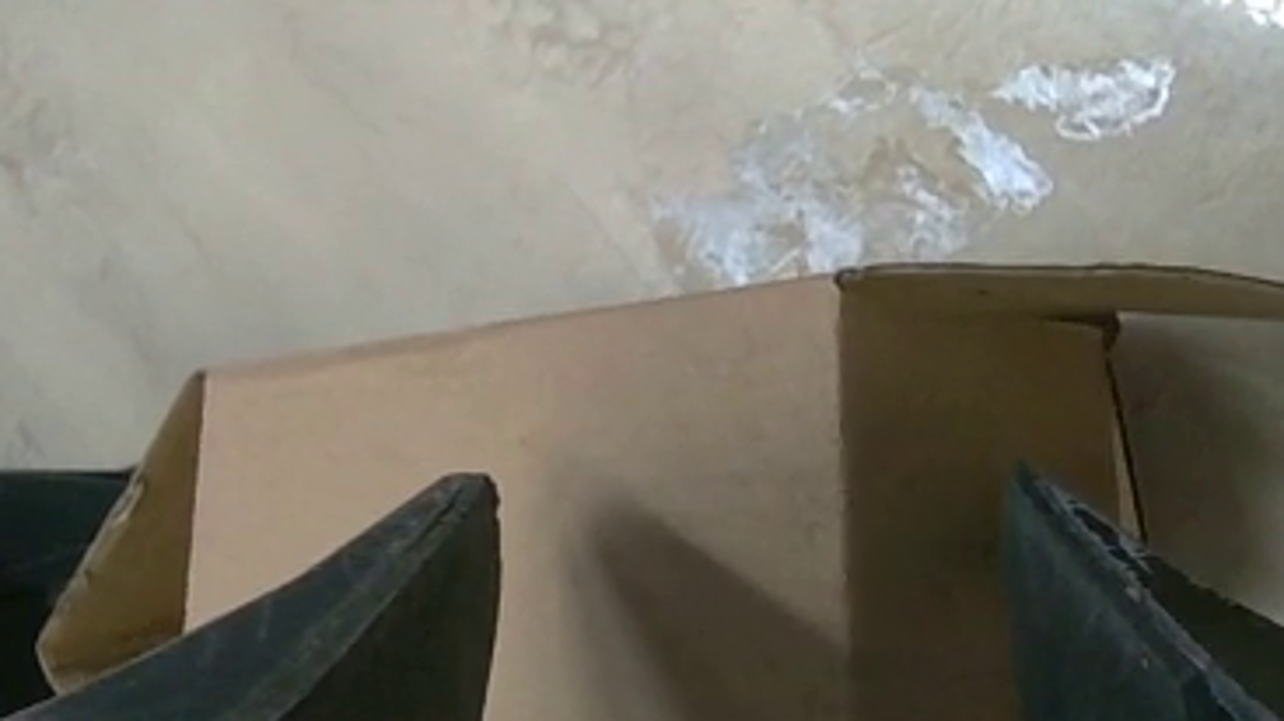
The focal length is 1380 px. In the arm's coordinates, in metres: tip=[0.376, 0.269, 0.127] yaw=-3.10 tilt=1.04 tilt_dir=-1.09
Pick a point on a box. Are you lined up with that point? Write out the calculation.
Box: pixel (753, 621)
Spot straight below the gripper: (765, 491)
Gap right in the picture ≈ -0.002 m
Gap up in the picture ≈ -0.014 m
Picture right, in the arm's axes = (cos(yaw), sin(yaw)) = (cos(-3.10), sin(-3.10)) = (-0.999, -0.042)
Picture up, in the arm's axes = (-sin(yaw), cos(yaw)) = (0.042, -0.999)
Move = gap right × picture right + gap up × picture up = -0.002 × (-0.999, -0.042) + (-0.014) × (0.042, -0.999) = (0.001, 0.014) m
Goal = tip + move = (0.376, 0.269) + (0.001, 0.014) = (0.377, 0.283) m
Length of the move = √(0.001² + 0.014²) = 0.014 m
Lined up (within 0.02 m)? 0.014 < 0.02, so yes
